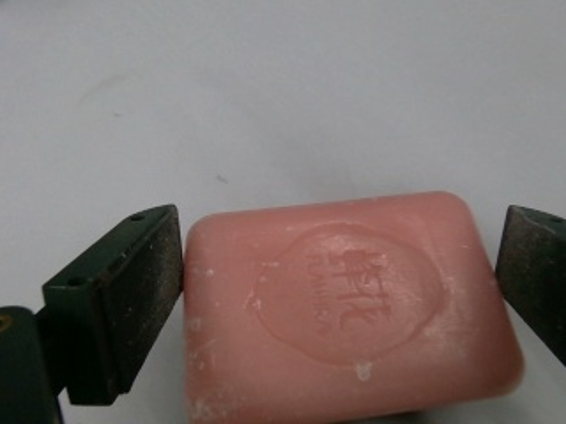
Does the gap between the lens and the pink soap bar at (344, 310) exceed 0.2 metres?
no
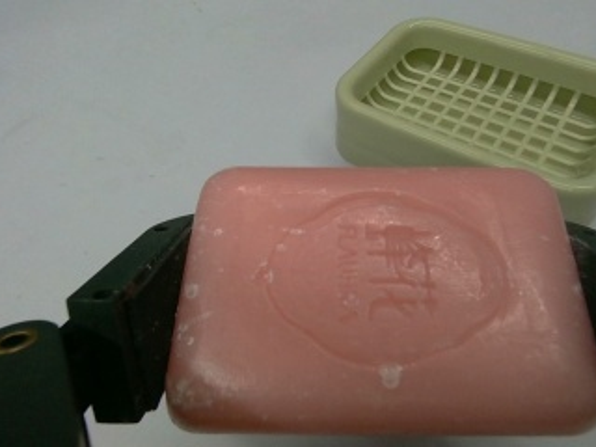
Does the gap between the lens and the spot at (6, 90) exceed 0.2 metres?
yes
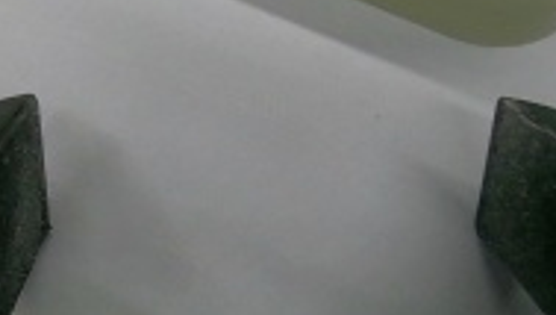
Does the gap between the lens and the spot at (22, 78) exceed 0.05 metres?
yes
